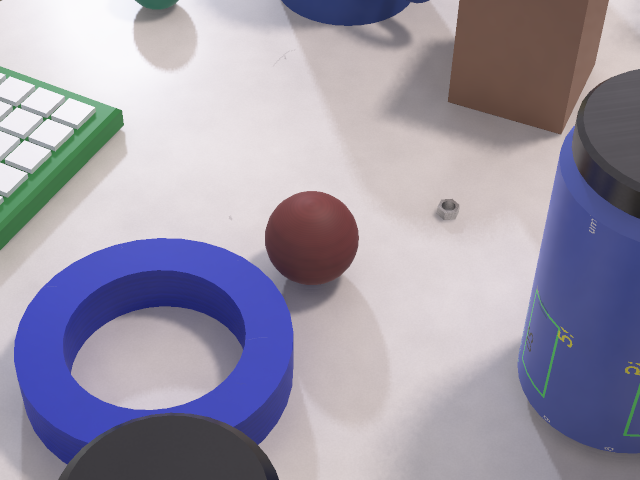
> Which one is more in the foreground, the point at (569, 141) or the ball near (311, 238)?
the point at (569, 141)
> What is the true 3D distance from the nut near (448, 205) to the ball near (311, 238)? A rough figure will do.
approximately 95 mm
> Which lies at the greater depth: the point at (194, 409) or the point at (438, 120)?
the point at (438, 120)
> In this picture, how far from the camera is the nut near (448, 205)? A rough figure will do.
approximately 599 mm
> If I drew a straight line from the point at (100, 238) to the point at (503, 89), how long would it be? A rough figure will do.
approximately 222 mm
